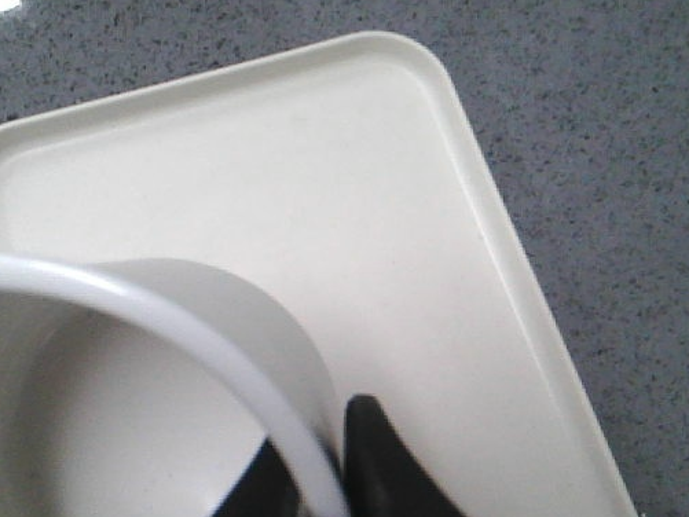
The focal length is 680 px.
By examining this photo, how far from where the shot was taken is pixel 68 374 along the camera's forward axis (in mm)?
168

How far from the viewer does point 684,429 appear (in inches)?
11.16

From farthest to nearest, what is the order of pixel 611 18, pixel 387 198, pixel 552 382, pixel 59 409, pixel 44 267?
pixel 611 18
pixel 387 198
pixel 552 382
pixel 59 409
pixel 44 267

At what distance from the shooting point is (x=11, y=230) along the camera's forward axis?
0.934 ft

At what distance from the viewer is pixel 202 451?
0.17 meters

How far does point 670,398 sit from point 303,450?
9.70 inches

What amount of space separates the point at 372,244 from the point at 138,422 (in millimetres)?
146

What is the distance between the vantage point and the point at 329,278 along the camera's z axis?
28.8cm

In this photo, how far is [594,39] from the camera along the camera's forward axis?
334 millimetres

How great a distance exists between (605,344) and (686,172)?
9.2cm

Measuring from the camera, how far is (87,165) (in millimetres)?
295

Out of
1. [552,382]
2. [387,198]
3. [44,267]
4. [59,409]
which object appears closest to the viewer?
[44,267]

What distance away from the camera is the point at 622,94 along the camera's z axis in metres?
0.33

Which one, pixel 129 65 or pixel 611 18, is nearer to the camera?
pixel 129 65

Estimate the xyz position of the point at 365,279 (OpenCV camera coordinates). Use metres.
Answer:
(0.009, 0.009, 0.289)

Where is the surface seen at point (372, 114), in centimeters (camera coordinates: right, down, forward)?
(1.3, -6.6, 31.1)

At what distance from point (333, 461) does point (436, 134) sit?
238 mm

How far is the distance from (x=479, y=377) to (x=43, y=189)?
202mm

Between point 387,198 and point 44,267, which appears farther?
point 387,198

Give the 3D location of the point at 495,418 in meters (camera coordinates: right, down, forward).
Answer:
(0.061, 0.065, 0.276)

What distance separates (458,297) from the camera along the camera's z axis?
28.9 centimetres

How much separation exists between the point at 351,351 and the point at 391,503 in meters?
0.20
